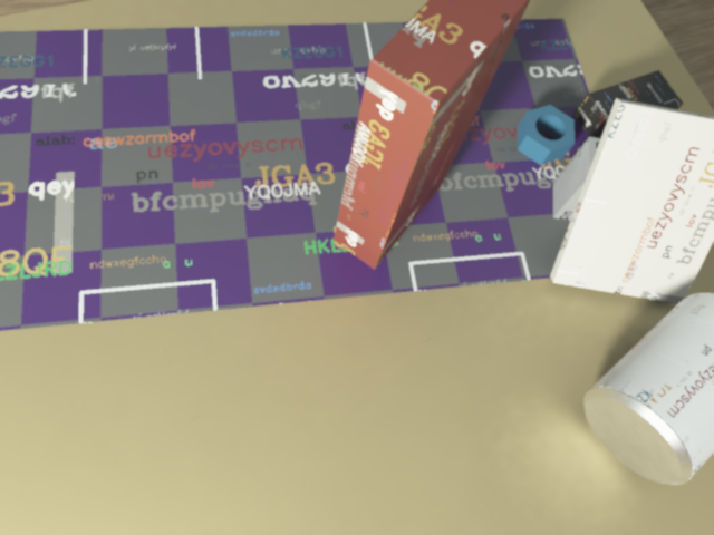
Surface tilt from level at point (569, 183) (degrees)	90 degrees
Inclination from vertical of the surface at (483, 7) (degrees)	90 degrees
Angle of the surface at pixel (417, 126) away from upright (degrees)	0 degrees
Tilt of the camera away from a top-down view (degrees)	24 degrees
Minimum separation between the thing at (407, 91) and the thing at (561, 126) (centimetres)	8 cm
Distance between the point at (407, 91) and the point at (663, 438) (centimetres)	25 cm
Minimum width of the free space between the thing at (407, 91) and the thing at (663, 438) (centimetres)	16 cm
